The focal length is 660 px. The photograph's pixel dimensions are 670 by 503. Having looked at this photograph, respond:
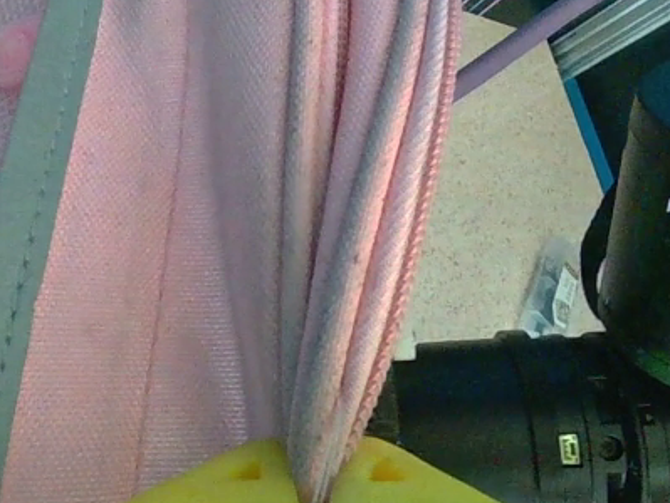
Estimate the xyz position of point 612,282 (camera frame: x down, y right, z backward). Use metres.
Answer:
(0.007, 0.063, -0.151)

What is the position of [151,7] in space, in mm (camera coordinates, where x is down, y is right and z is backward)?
(-53, -40, -140)

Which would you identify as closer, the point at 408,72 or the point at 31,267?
the point at 408,72

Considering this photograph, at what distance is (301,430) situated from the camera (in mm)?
86

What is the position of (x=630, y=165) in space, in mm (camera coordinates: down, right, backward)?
(-18, 61, -136)

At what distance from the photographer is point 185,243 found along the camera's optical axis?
0.441 feet

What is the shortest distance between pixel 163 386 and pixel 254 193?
4.6cm

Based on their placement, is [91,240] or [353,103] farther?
[91,240]

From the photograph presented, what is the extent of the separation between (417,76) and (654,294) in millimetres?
76

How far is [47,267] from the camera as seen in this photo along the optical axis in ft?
0.440

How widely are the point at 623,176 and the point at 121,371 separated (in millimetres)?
112

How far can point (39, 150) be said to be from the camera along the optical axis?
140 millimetres

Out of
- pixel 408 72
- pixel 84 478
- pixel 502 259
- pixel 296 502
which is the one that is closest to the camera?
pixel 296 502

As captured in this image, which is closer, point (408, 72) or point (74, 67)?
point (408, 72)

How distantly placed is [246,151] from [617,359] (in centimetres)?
10.9

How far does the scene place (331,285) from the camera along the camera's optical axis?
0.299ft

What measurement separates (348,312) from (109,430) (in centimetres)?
6.6

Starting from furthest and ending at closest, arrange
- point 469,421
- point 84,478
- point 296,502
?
point 469,421
point 84,478
point 296,502

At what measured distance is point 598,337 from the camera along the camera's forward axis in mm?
174

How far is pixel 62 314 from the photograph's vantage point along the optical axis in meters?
0.133

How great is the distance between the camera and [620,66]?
793mm

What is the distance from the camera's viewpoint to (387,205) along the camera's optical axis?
3.68 inches

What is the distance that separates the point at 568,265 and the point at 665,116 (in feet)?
1.796
